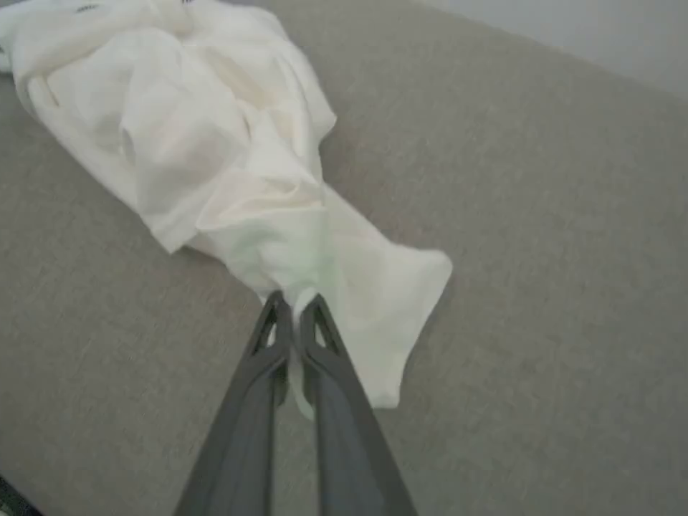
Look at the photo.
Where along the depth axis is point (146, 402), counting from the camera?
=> 147mm
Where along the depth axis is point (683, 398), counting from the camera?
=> 172mm
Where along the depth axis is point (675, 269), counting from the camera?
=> 202mm
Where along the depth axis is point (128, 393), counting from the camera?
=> 147mm
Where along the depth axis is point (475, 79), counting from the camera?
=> 253mm
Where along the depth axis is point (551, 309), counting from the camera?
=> 181mm
